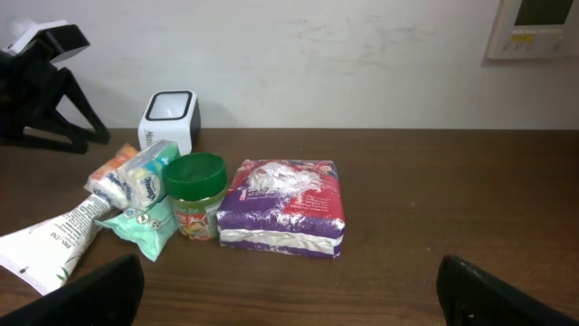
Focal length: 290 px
Input: is a 0.04 m opening between the fingers wide enough for the green lid? Format: JSON
Output: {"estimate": false}
Input: On the image's horizontal axis, does the tube fall left or right of the green lid? Format: JSON
Output: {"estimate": "left"}
Input: quick one: in the image, would the tube go down or up to get to the green lid? Format: JSON
Output: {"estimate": "up"}
